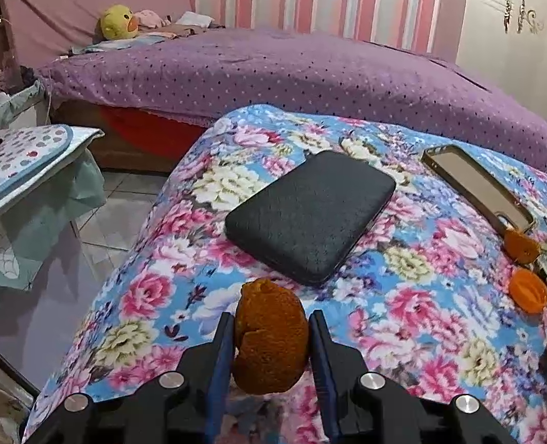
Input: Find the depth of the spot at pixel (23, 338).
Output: About 400 mm
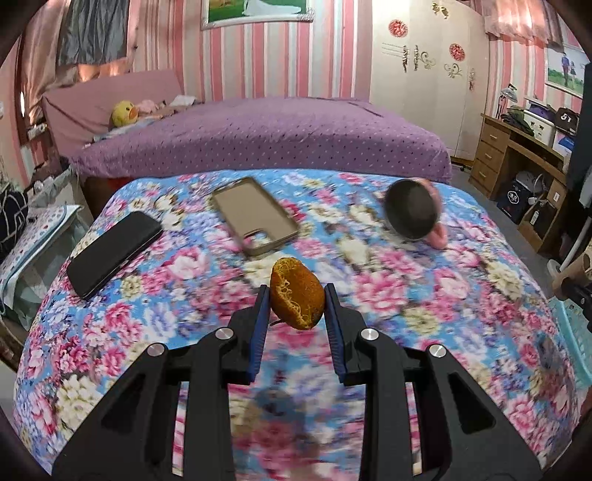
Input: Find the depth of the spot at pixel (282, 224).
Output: About 289 mm
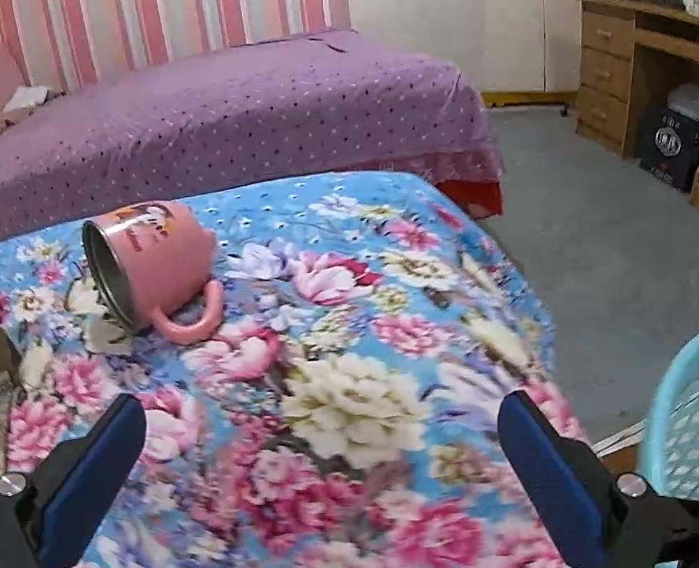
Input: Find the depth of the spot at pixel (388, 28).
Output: About 1994 mm
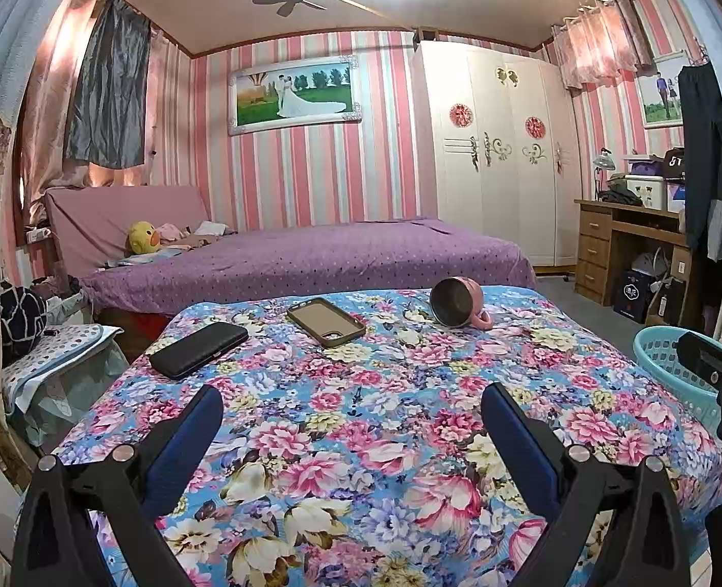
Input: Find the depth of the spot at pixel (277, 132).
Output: About 2795 mm
